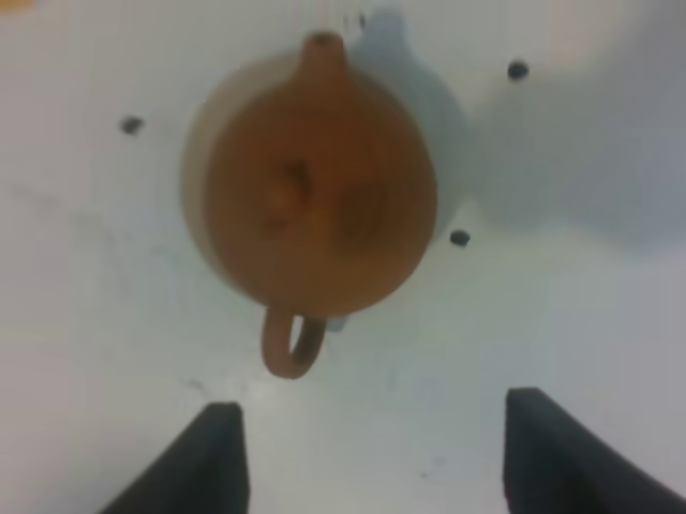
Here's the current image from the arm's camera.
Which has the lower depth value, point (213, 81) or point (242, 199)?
I'd say point (242, 199).
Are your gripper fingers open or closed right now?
They are open, with a clear gap between them.
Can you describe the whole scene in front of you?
I'm looking down at a pale surface with a few small dark spots on it. A round brown-orange object with a spout-like bump on one side and a looped handle on the other sits above the middle, and shadows fall to its right. A bit of something orange-yellow shows at the top left corner.
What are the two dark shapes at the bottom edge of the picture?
They look like the tips of my gripper's fingers.
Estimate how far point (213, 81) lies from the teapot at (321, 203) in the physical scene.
About 104 mm.
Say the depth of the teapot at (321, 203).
Close to 214 mm.
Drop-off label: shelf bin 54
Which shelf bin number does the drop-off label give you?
The label gives shelf bin 54.
